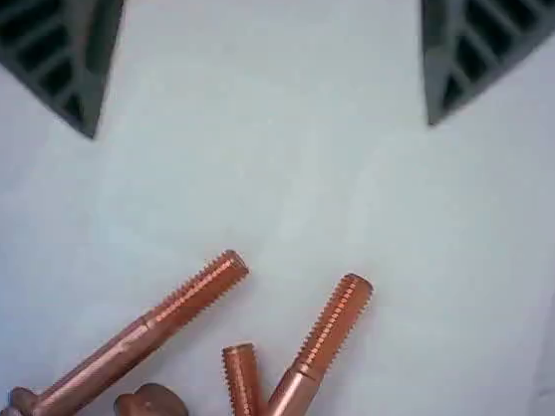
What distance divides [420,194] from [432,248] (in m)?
0.03

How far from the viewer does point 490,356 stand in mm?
257

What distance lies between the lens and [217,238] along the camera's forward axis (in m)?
0.26

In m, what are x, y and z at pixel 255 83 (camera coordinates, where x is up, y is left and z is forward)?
(0.074, 0.013, 0.266)

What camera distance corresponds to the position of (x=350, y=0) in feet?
0.89

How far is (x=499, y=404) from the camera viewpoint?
255 mm

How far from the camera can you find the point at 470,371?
256 mm

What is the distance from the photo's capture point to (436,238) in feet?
0.86

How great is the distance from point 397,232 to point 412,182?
30 millimetres

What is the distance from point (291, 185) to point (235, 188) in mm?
33

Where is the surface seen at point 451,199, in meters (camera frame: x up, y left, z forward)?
(0.005, -0.101, 0.263)

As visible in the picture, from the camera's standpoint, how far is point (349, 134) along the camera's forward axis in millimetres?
266

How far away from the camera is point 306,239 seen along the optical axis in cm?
26.0

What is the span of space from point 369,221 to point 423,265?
0.130ft

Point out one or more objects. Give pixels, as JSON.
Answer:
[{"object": "copper bolts", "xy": [138, 344]}]
